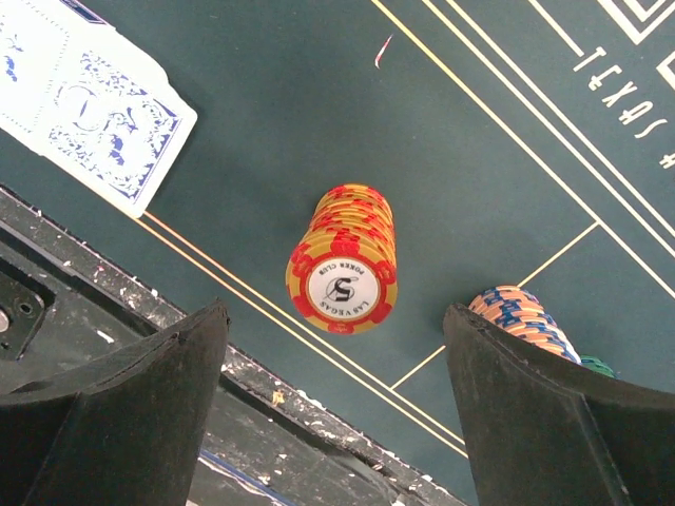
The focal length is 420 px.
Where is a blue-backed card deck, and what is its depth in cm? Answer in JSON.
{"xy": [90, 102], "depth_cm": 18.0}
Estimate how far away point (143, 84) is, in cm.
17.5
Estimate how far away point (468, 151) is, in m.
0.192
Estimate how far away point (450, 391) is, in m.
0.256
